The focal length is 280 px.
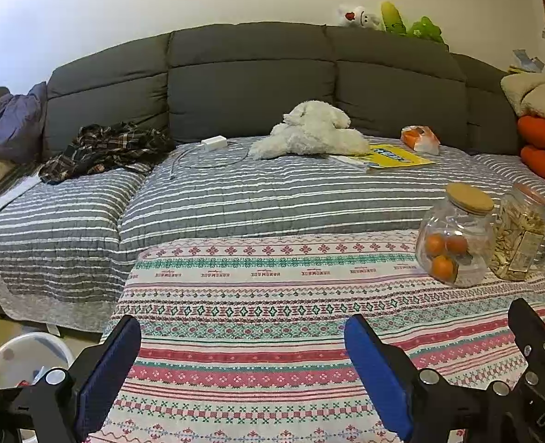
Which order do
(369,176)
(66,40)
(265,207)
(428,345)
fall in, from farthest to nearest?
(66,40)
(369,176)
(265,207)
(428,345)

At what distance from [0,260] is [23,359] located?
374 millimetres

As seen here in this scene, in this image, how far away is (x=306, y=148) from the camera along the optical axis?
2.135ft

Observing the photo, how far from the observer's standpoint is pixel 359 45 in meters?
0.888

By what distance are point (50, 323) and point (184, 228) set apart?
0.532 meters

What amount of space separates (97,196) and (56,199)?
117mm

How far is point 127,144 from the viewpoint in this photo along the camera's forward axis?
0.725m

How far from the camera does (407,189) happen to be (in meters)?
0.511

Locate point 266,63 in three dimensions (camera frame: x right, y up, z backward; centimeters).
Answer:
(-0.7, 53.5, -86.4)

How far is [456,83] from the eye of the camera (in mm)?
874

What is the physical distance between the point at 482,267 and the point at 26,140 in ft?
4.295

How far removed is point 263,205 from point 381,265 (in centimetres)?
22.0

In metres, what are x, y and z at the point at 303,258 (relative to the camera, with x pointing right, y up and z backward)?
(0.047, -0.054, -0.422)

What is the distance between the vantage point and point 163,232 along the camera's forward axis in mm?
471

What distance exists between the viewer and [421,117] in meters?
0.893

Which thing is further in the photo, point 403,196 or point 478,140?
point 478,140

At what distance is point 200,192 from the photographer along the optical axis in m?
0.513

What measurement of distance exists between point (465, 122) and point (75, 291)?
1385mm

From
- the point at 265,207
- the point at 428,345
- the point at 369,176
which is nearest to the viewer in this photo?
the point at 428,345

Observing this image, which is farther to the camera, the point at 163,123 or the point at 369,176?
the point at 163,123

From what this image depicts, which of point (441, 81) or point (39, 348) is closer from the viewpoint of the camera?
point (39, 348)

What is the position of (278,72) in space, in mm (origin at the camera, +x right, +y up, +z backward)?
(32, 499, -866)

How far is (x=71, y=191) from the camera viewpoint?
54.3cm
